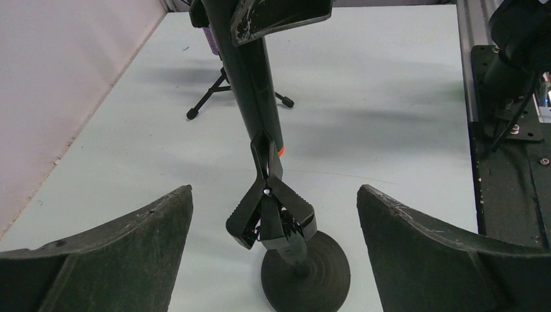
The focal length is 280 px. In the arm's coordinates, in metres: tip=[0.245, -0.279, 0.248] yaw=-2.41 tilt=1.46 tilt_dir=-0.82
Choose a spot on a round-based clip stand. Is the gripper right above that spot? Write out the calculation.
Round-based clip stand: at (307, 287)
Going straight down, the gripper lands at: (280, 203)
Gap right in the image ≈ -0.008 m (measured in the arm's xy plane; from this camera angle, the point appears right of the landing spot)
Gap up in the image ≈ -0.014 m
Image right, in the arm's axes = (cos(yaw), sin(yaw)) = (cos(-2.41), sin(-2.41)) = (-0.744, -0.668)
Image up, in the arm's axes = (-sin(yaw), cos(yaw)) = (0.668, -0.744)
Move = gap right × image right + gap up × image up = -0.008 × (-0.744, -0.668) + (-0.014) × (0.668, -0.744) = (-0.003, 0.016) m
New position = tip + move = (0.245, -0.279) + (-0.003, 0.016) = (0.242, -0.263) m
Distance to move = √((-0.003)² + 0.016²) = 0.016 m
Lined up (within 0.02 m)? 0.016 < 0.02, so yes
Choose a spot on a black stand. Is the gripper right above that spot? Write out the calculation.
Black stand: at (215, 89)
Going straight down, the gripper lands at: (280, 203)
Gap right in the image ≈ -0.152 m
Gap up in the image ≈ 0.320 m
Image right, in the arm's axes = (cos(yaw), sin(yaw)) = (cos(-2.41), sin(-2.41)) = (-0.744, -0.668)
Image up, in the arm's axes = (-sin(yaw), cos(yaw)) = (0.668, -0.744)
Move = gap right × image right + gap up × image up = -0.152 × (-0.744, -0.668) + 0.320 × (0.668, -0.744) = (0.327, -0.137) m
New position = tip + move = (0.245, -0.279) + (0.327, -0.137) = (0.572, -0.416) m
Distance to move = √(0.327² + (-0.137)²) = 0.355 m
Lined up (within 0.02 m)? 0.355 ≥ 0.02, so no
